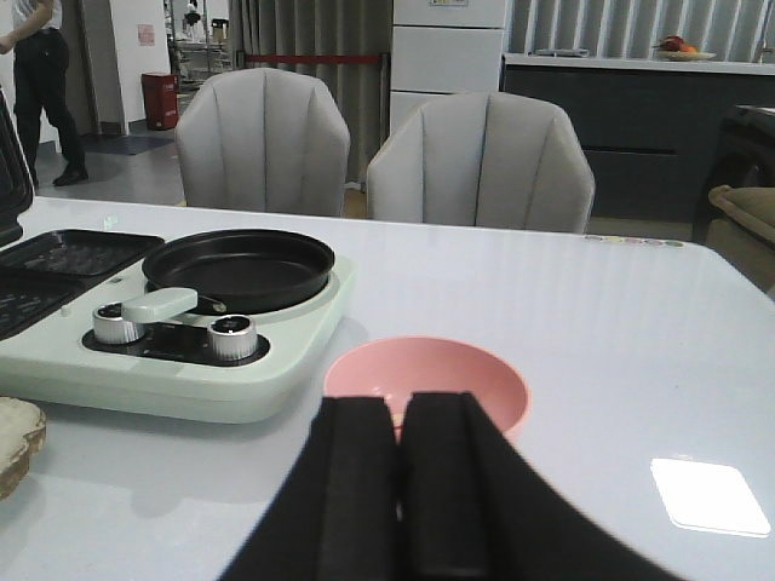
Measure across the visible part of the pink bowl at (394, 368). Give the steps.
True size ≈ 13.1 cm
Opposite edges: (326, 377), (528, 390)
Size in pixels = √((528 − 326)² + (390 − 377)²) = 202 px
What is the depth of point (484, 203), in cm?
134.3
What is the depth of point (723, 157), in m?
1.995
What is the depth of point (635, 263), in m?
0.786
